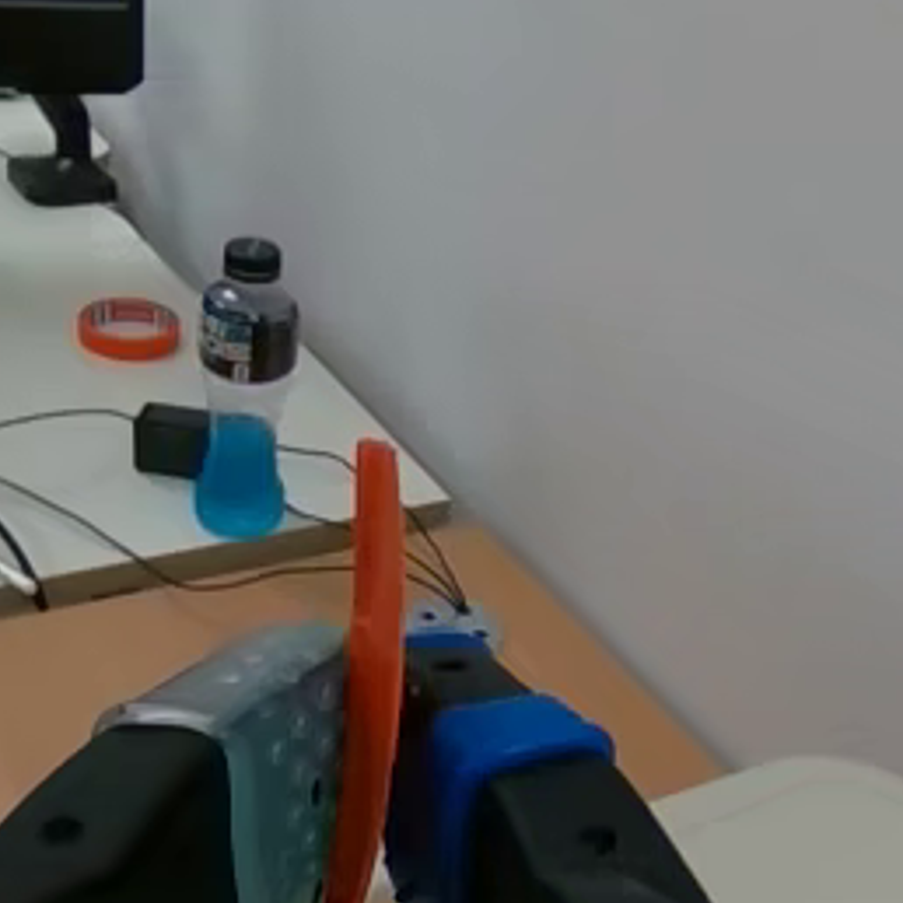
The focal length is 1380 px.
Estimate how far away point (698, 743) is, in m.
0.979
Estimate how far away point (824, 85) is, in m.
0.744
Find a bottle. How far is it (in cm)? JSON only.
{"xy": [246, 341], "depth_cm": 95.7}
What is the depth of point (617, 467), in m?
0.983
